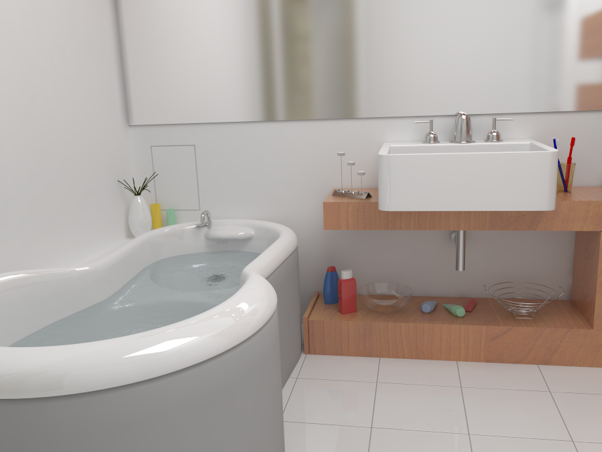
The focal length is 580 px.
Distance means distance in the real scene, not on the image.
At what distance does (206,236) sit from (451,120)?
127 centimetres

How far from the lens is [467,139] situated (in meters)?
2.55

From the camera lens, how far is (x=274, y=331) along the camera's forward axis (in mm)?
1591

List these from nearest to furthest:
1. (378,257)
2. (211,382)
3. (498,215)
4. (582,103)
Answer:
(211,382)
(498,215)
(582,103)
(378,257)

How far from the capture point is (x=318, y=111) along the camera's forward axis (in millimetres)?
2749

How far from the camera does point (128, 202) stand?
2932mm

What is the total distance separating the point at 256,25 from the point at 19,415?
206cm

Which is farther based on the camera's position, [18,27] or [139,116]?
[139,116]

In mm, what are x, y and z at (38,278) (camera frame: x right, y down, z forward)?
(-881, 177, 1945)

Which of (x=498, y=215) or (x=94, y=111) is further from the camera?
(x=94, y=111)

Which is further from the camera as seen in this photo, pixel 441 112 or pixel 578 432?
pixel 441 112

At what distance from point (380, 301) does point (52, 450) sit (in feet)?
5.38

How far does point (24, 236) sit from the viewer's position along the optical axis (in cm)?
215

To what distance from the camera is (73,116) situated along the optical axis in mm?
2456

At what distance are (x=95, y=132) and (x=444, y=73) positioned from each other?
5.23 ft

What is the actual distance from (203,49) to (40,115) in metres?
0.87

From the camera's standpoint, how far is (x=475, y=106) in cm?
262

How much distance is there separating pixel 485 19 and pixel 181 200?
1.67m

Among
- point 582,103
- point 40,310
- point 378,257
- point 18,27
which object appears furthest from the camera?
point 378,257

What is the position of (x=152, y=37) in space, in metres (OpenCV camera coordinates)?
(-0.72, -0.91, 2.81)

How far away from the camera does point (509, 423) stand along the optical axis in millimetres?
2046

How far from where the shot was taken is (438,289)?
284cm

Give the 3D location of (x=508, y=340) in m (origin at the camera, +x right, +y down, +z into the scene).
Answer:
(0.88, 0.49, 2.47)
